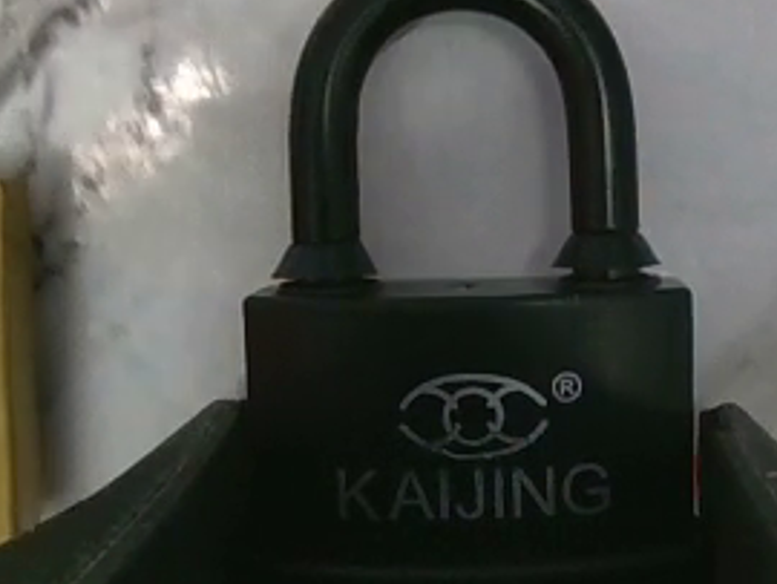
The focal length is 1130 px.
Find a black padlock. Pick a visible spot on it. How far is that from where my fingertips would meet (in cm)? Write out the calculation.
Where the fingertips would meet: pixel (483, 426), depth ≈ 14.9 cm
Black padlock: pixel (476, 527), depth ≈ 12.5 cm
Forward = object depth − fingertip depth = 12.5 − 14.9 = -2.4 cm
Right of the fingertips ≈ 0.0 cm
Down from the fingertips ≈ 0.8 cm
Total distance = √(forward² + right² + down²) = √((-2.4)² + 0.0² + 0.8²) = 2.5 cm
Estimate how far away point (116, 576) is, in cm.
8.9
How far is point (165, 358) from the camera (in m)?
0.151
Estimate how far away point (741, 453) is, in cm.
12.0
